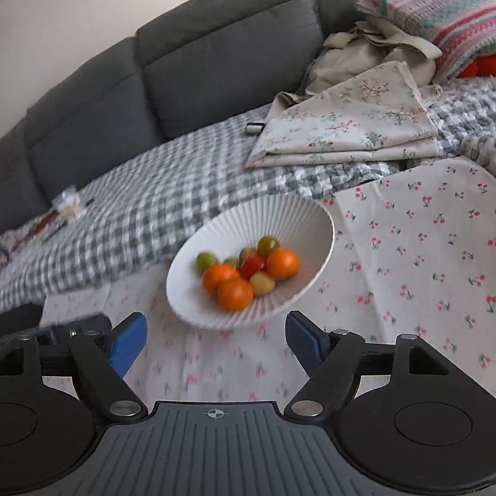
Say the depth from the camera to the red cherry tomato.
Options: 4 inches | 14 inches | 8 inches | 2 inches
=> 14 inches
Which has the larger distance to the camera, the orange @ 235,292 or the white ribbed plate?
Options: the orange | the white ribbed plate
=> the white ribbed plate
